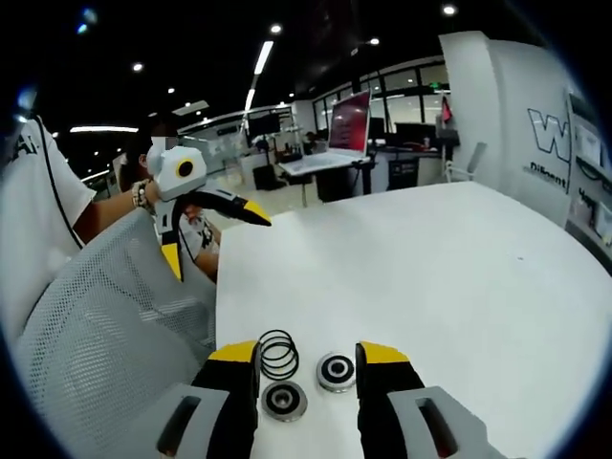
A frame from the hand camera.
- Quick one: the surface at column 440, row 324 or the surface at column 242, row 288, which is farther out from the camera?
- the surface at column 242, row 288
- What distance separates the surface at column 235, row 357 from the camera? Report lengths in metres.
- 0.08 m
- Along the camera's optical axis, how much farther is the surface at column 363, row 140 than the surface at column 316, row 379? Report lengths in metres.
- 0.37 m
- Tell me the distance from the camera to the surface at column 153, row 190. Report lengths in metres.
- 0.24 m
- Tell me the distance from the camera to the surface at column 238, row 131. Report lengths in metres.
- 3.81 m
